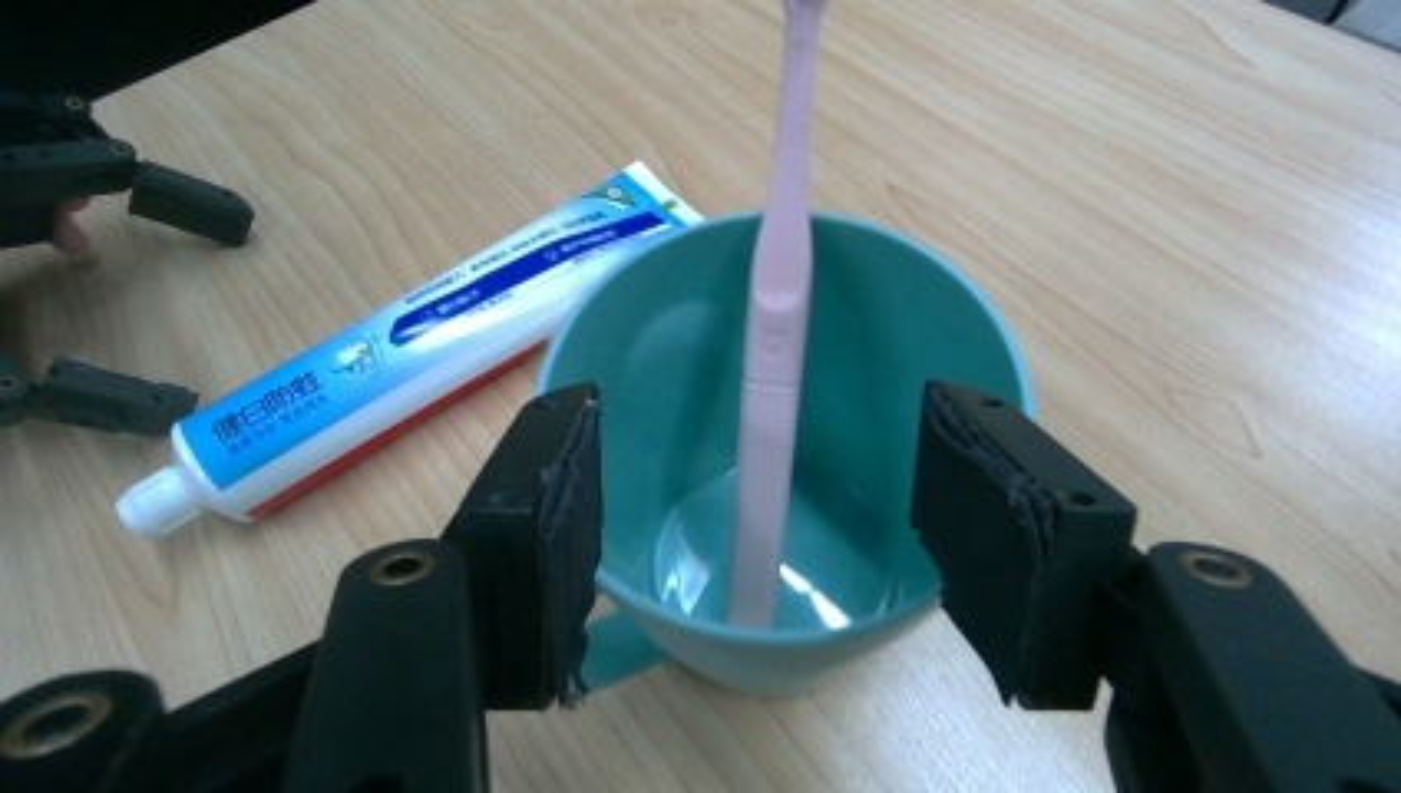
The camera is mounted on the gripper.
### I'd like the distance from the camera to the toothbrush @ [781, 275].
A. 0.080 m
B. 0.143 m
B

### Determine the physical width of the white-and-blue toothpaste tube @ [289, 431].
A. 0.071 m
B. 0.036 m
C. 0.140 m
B

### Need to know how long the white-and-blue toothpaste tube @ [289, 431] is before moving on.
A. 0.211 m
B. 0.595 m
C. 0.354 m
A

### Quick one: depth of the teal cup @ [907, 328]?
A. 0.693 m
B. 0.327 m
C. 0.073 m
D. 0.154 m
D

